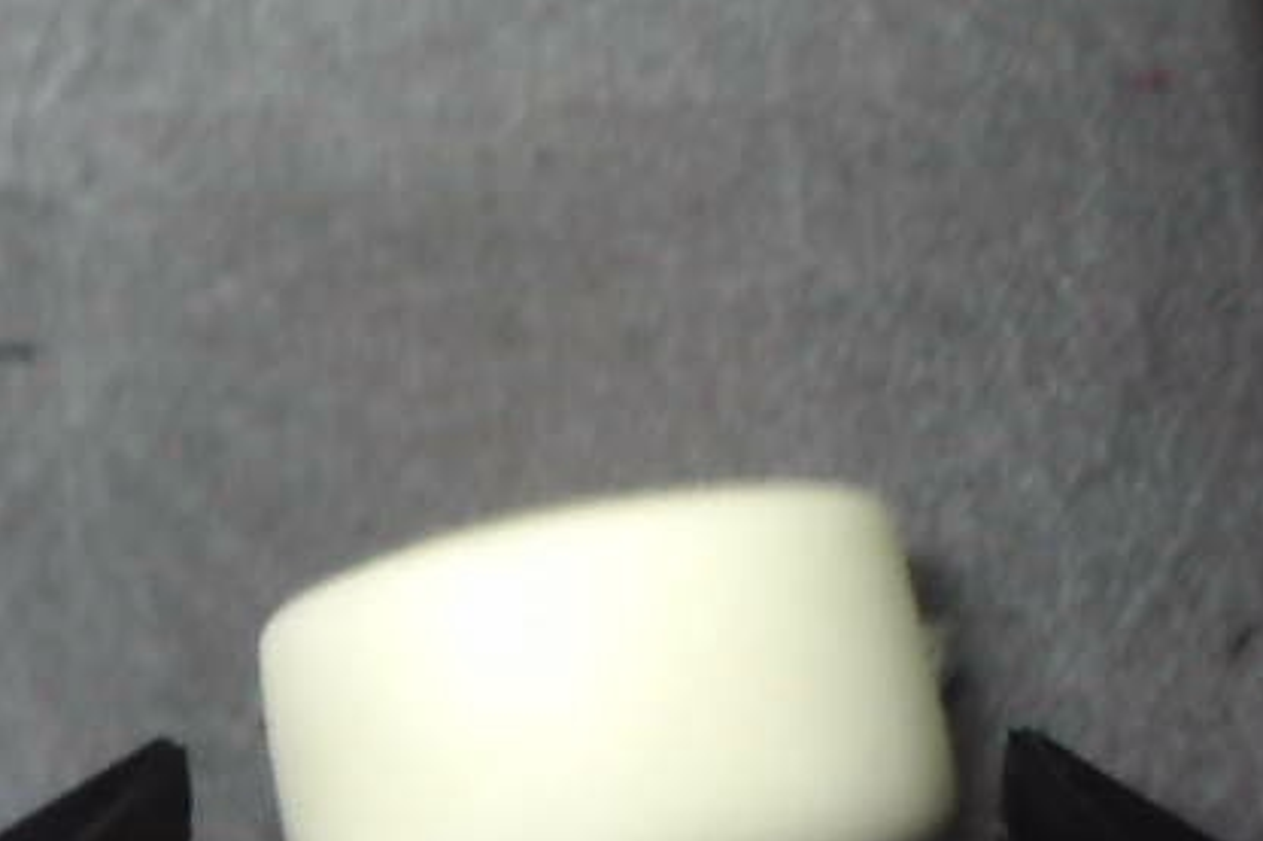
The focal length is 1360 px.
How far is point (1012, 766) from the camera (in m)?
0.12
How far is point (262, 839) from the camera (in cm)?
14.4
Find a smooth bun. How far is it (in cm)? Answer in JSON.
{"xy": [608, 727], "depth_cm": 11.4}
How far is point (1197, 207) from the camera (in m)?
0.16
